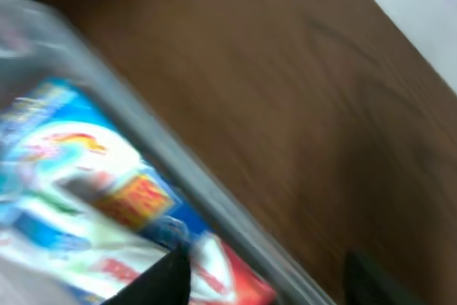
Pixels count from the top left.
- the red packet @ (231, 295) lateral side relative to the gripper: left
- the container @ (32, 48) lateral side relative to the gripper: left
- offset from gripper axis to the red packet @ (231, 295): 28 millimeters to the left, 119 millimeters down
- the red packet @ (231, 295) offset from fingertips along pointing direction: 93 millimeters
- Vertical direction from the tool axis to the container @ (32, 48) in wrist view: up
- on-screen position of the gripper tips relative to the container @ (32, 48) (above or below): below
